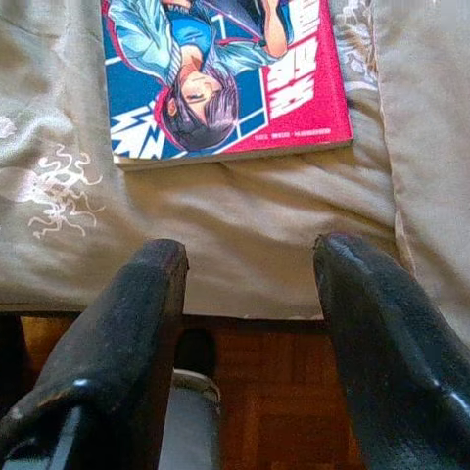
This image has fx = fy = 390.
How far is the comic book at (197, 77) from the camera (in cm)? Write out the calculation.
Actual size: about 14.7 cm
Edges: (107, 85), (339, 67)
Apparent size = sqrt((339 - 107)^2 + (85 - 67)^2) = 233 px
Depth = focal length * actual size / apparent size = 390 * 14.7 / 233 = 24.6 cm
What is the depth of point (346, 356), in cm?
8.2
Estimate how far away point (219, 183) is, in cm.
25.3
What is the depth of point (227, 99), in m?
0.25
